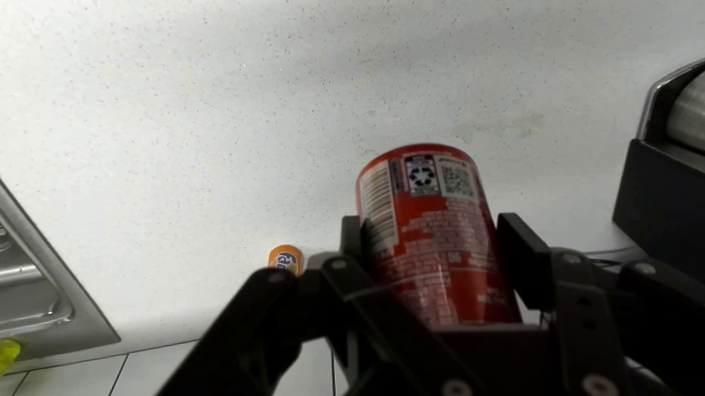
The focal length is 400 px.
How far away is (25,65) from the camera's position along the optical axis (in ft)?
1.62

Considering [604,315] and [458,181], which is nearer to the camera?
[604,315]

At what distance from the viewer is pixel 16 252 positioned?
78.7 cm

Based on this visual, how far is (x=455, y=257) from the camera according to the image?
13.5cm

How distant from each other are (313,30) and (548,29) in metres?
0.30

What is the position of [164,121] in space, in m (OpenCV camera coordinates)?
(-0.259, -0.097, 0.545)

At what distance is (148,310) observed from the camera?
731 millimetres

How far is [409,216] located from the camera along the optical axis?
146 mm

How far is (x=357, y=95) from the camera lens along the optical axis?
0.55 meters

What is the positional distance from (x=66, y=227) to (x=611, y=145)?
0.85 meters

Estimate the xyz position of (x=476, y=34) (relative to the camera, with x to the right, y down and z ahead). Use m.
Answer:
(0.155, -0.205, 0.519)

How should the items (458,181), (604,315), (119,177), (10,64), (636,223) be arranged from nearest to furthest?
(604,315) < (458,181) < (10,64) < (119,177) < (636,223)

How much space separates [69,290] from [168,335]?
0.19 metres

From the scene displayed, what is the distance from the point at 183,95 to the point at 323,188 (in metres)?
0.23

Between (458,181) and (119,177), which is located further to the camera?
(119,177)

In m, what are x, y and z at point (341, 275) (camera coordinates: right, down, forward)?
(-0.004, 0.024, 0.116)

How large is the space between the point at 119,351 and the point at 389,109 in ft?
2.29

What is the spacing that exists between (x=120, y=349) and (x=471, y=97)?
2.586ft

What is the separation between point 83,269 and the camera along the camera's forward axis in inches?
26.30

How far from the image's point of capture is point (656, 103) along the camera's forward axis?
1.899 ft

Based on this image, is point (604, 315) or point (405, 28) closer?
point (604, 315)

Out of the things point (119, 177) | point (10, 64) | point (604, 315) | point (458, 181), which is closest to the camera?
point (604, 315)

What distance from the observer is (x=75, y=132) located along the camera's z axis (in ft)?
1.78
